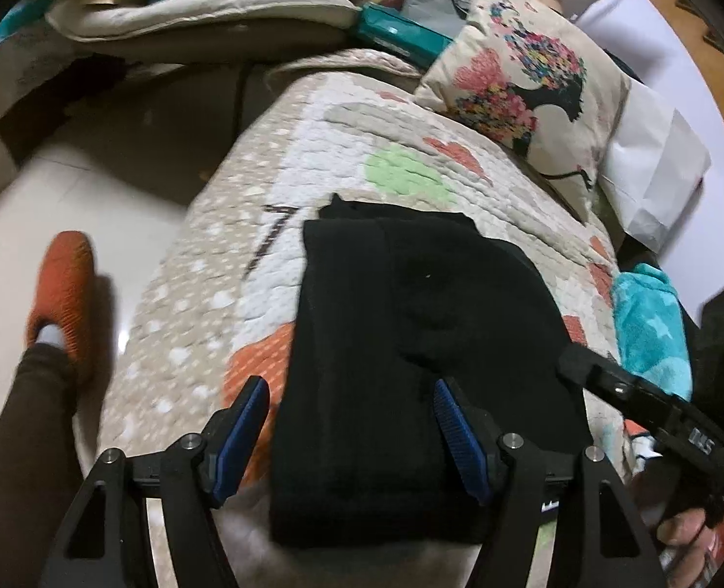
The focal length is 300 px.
Estimate how far from the lens the black pants at pixel (401, 343) is. Write missing for anything that's not in the picture.
~11 centimetres
Locate a printed cushion with one point. Write missing for anything that's not in the picture.
(523, 80)
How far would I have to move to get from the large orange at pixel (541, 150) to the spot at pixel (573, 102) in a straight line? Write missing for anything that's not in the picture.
missing
Locate the heart-patterned quilt and estimate the distance from the camera (centimetres). Write missing for anything that's not in the picture.
(343, 148), 25 centimetres
How far is the spot at pixel (335, 306) from me, looking through this camera?
~11 centimetres
